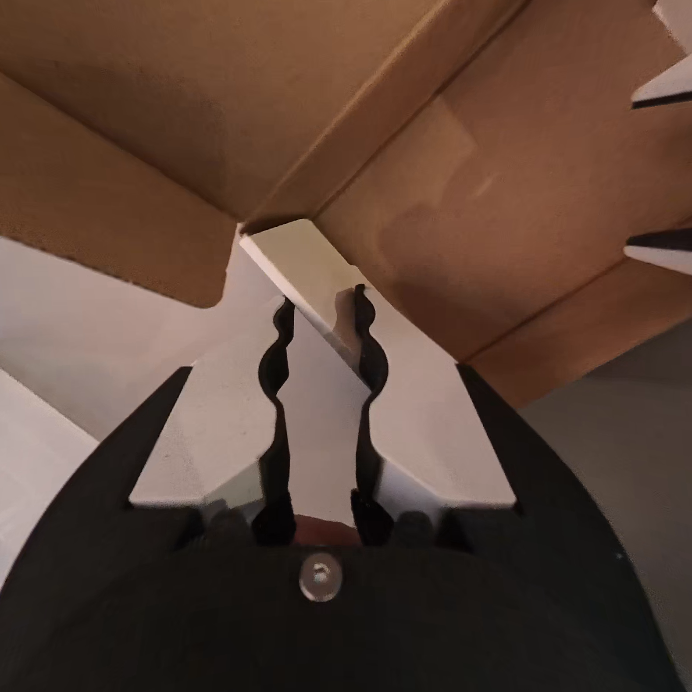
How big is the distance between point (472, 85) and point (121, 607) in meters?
0.18

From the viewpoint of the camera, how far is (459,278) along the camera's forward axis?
16.3 cm

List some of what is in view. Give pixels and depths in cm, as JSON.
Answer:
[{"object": "lid", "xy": [176, 24], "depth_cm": 7.2}]

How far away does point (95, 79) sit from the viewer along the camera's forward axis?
2.88 inches

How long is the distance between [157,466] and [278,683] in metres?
0.04

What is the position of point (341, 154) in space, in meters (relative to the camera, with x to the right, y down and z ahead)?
(-0.002, -0.071, 0.127)

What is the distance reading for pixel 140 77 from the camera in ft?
0.25

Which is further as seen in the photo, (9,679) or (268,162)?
(268,162)

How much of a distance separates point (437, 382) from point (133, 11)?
106mm

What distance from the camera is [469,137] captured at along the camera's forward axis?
0.14 metres

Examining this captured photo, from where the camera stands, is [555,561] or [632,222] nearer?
[555,561]

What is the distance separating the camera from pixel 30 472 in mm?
205

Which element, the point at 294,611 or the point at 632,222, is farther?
the point at 632,222

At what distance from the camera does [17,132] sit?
6.5cm

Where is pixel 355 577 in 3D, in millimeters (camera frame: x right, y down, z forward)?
(1, 32, 51)

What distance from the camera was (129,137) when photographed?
84 mm

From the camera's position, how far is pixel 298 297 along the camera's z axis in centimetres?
12.2

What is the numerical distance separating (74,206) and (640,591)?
0.12m
